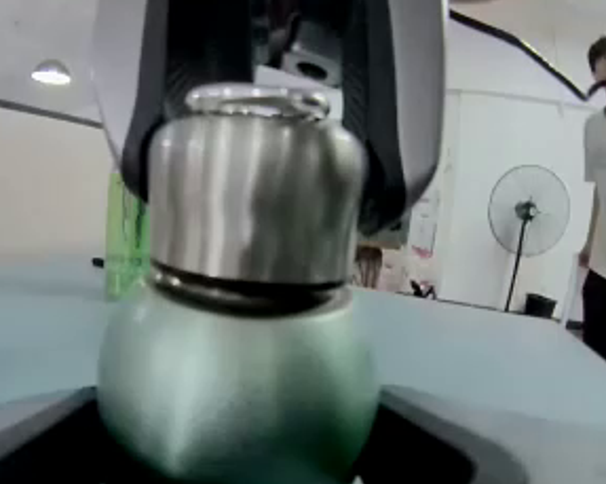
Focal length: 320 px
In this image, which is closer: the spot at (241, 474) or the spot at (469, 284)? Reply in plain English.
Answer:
The spot at (241, 474) is closer to the camera.
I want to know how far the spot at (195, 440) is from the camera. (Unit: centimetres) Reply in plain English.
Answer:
Looks like 6.9 centimeters.
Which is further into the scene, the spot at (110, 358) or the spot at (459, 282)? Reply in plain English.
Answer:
The spot at (459, 282).
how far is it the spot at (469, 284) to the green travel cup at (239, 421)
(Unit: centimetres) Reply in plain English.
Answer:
Approximately 330.5 centimeters.
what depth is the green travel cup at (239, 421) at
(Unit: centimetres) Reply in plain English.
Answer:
7.0 centimeters from the camera.
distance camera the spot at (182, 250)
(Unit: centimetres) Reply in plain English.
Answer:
Looks like 7.4 centimeters.
